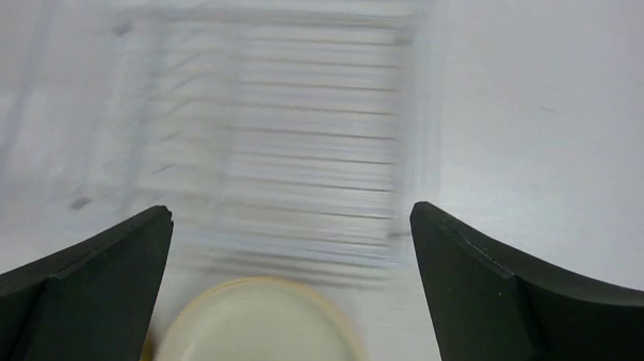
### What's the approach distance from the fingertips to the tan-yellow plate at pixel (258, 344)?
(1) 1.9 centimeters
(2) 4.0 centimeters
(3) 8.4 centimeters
(2)

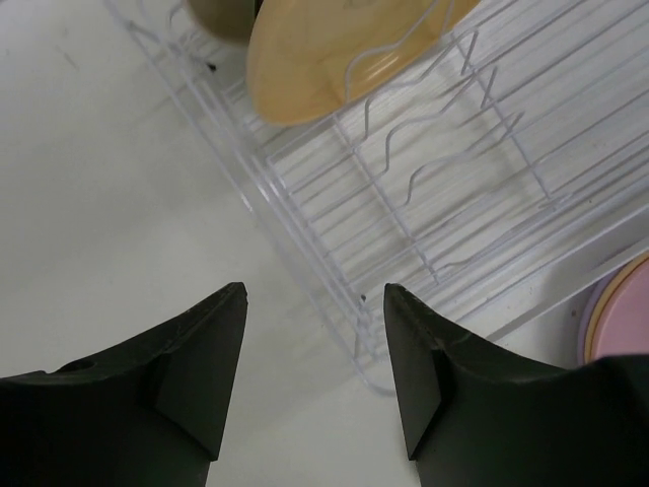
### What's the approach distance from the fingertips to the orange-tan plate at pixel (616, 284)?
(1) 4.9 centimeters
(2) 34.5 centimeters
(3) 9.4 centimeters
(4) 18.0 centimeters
(3)

